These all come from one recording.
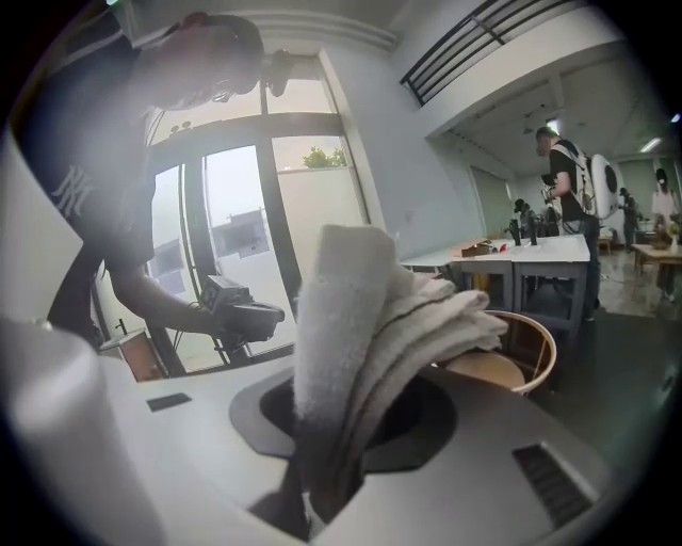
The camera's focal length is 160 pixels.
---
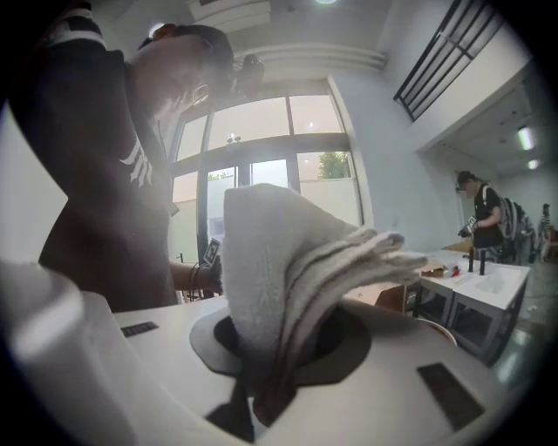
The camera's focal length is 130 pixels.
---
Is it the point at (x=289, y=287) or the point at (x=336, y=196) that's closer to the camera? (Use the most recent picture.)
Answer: The point at (x=289, y=287) is nearer the lens.
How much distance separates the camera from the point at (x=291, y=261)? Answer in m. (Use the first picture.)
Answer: Approximately 1.57m.
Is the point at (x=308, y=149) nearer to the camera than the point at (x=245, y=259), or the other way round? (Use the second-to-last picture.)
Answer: I'd say the point at (x=245, y=259).
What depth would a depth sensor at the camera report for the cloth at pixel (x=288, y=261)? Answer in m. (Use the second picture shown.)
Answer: Depth: 0.07m.
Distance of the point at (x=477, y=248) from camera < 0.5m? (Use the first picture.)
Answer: no
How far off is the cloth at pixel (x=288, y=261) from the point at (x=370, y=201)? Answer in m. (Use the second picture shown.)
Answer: About 1.85m, straight-line.
